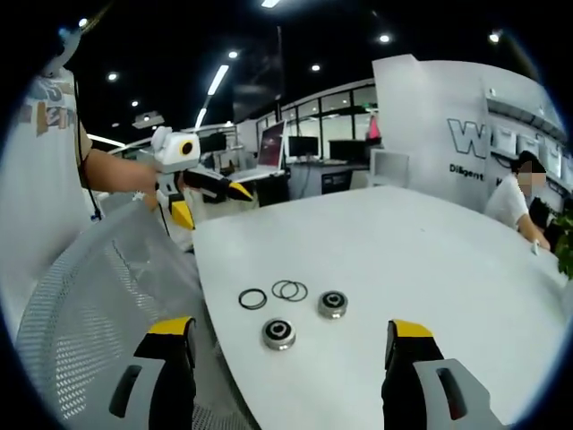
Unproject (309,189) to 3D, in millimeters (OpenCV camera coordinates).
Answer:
(246, -465, 2262)

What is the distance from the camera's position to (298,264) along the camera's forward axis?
0.366m

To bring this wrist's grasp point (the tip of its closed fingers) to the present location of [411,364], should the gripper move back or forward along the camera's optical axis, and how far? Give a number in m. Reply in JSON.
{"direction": "back", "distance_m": 0.074}

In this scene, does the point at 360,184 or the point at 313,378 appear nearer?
the point at 313,378

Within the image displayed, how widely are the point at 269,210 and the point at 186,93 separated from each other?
3734mm

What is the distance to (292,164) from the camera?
2378 millimetres

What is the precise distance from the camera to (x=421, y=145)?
1.735m

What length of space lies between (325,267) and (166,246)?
0.315 m

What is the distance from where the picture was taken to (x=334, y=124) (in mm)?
3322

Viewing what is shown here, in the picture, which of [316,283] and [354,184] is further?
[354,184]

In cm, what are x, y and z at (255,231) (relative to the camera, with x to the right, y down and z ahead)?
(-9.2, 1.0, 51.6)

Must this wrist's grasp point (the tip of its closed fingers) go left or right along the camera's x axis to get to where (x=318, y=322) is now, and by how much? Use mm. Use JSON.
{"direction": "right", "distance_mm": 36}

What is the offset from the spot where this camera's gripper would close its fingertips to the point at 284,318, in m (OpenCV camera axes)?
(-0.011, 0.066, 0.121)

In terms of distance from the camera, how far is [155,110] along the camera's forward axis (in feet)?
8.855

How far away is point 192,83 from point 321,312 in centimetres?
387.2

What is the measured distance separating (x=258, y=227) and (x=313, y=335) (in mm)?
373

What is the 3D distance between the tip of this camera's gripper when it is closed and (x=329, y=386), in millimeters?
117

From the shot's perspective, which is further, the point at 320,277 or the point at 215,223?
the point at 215,223

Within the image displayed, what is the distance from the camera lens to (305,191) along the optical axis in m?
2.310

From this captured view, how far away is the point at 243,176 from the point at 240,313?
673mm

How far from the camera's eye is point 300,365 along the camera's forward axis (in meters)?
0.177

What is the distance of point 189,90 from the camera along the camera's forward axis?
251.7 centimetres

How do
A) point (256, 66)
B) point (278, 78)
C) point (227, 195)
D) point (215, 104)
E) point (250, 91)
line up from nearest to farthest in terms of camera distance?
point (227, 195)
point (278, 78)
point (256, 66)
point (250, 91)
point (215, 104)

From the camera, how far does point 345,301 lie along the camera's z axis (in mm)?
244

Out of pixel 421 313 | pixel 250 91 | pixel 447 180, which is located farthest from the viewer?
pixel 447 180

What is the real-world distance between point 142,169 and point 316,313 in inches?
14.96

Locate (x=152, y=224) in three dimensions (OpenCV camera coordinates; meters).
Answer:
(-0.264, -0.007, 0.300)
